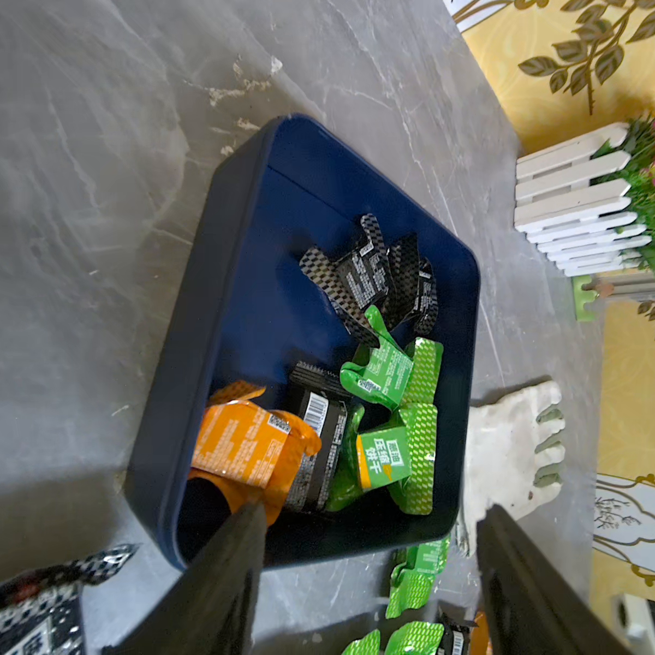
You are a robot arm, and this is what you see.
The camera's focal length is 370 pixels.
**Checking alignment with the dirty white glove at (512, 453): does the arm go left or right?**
right

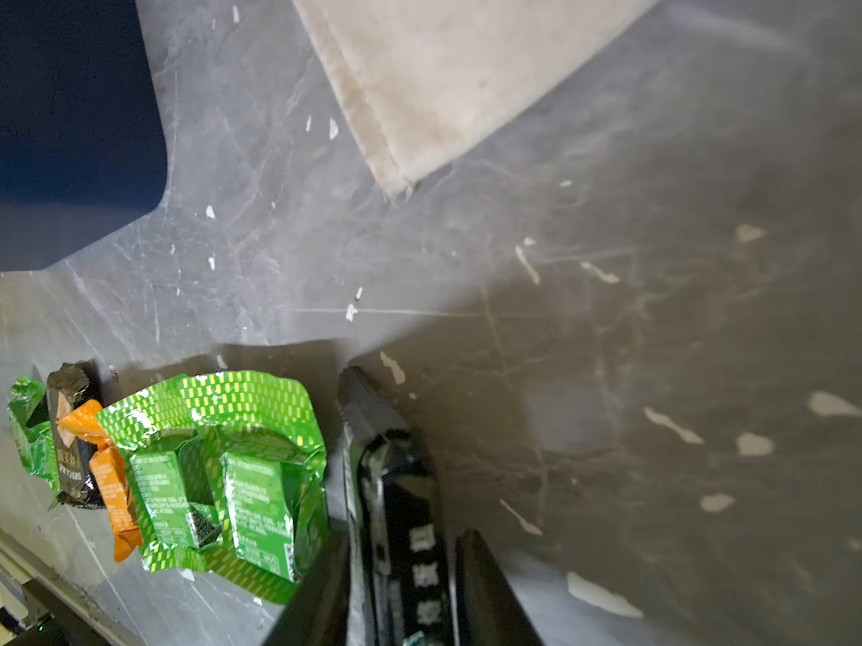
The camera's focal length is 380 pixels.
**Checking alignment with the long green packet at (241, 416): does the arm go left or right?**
left

